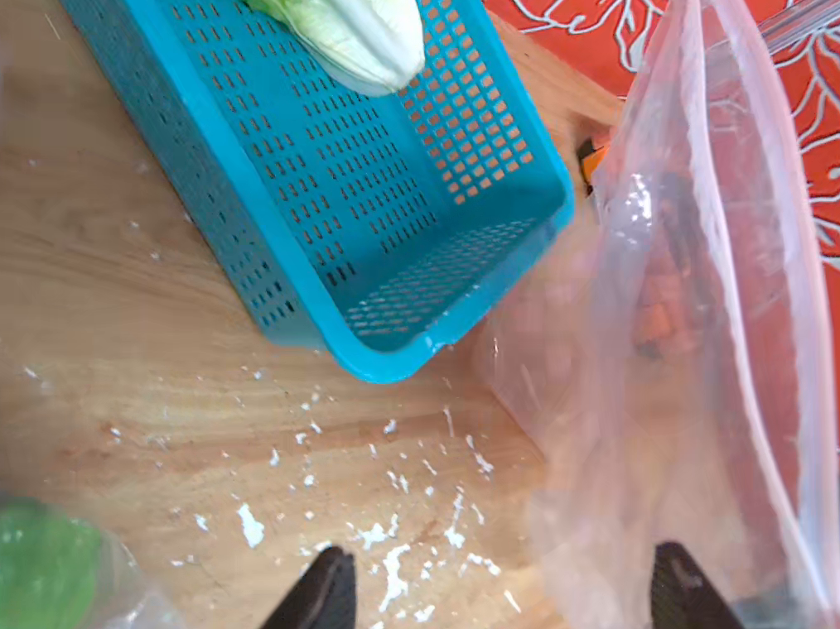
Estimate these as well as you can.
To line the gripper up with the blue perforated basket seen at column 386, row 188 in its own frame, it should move 88 mm to the left and 63 mm down.
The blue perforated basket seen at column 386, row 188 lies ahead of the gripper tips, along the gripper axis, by 344 mm.
